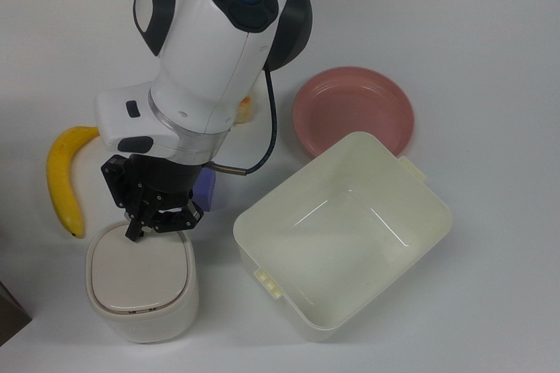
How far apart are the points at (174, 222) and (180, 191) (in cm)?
5.8
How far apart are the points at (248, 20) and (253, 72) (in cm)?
5.0
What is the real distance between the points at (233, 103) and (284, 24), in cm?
11.2
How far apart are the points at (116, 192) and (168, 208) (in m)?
0.067
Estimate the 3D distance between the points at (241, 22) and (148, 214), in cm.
28.1
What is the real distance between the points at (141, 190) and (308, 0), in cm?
26.9
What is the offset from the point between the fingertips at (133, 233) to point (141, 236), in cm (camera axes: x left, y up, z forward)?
-1.3, -0.2, -1.4
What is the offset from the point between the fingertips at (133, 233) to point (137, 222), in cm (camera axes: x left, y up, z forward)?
-0.9, 1.5, -1.8
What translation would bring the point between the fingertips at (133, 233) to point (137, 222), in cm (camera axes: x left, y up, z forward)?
-1.0, 1.6, -2.3
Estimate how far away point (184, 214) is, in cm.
67.3
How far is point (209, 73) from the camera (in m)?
0.503
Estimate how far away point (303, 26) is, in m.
0.600
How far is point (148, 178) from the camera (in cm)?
61.3
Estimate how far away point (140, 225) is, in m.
0.705
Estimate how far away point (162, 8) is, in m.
0.527
